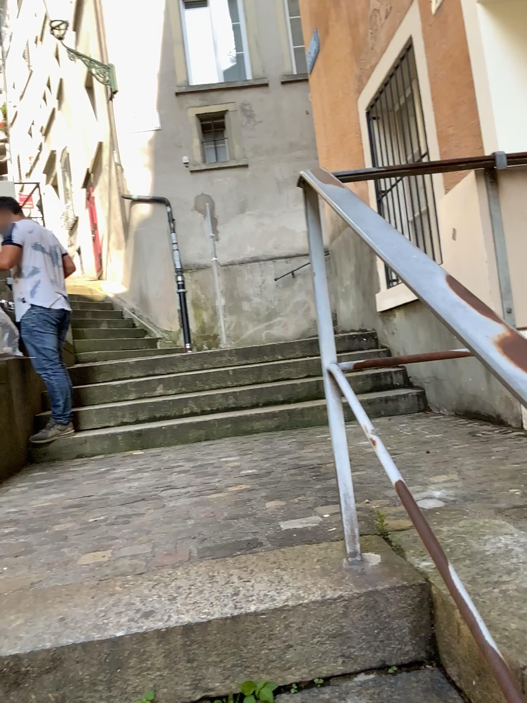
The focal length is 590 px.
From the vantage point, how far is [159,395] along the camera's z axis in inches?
174

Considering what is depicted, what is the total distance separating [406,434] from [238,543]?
1.63 metres

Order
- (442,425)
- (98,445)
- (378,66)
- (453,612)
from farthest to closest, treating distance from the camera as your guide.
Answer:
(378,66), (98,445), (442,425), (453,612)

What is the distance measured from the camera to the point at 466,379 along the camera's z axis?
331 centimetres

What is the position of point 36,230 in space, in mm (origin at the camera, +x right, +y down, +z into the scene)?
(-1530, -794, 3912)

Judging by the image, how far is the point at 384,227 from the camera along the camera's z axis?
0.88 meters

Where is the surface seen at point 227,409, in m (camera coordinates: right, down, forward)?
(-0.26, 0.43, 4.22)

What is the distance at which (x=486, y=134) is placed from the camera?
272 centimetres

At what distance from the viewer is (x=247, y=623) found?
116 cm

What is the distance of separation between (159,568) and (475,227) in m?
1.16

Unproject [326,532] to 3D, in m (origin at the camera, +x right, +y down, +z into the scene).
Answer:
(0.17, 0.49, 1.57)

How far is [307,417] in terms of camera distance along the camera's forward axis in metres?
3.99

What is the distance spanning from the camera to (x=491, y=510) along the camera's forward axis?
159 cm

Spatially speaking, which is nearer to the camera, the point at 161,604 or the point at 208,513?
the point at 161,604

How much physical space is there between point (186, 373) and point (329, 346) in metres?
3.50

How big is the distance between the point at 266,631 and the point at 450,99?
2.88m

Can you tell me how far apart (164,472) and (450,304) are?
2.39 m

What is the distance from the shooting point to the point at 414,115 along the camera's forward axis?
373 cm

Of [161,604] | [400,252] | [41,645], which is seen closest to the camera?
[400,252]

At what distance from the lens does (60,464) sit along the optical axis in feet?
11.3

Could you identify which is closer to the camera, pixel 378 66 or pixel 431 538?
pixel 431 538

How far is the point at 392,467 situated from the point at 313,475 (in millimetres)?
940
